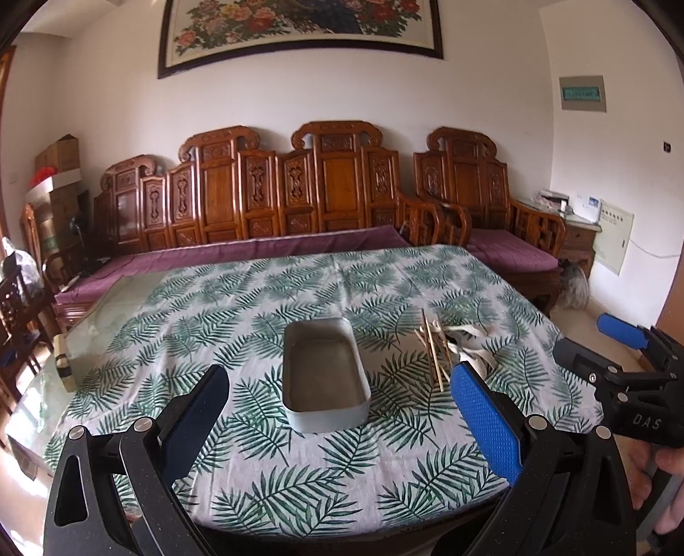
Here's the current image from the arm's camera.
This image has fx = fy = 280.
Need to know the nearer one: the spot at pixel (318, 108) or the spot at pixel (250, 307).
The spot at pixel (250, 307)

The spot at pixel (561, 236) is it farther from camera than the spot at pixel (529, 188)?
No

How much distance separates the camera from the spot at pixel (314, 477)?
0.28 m

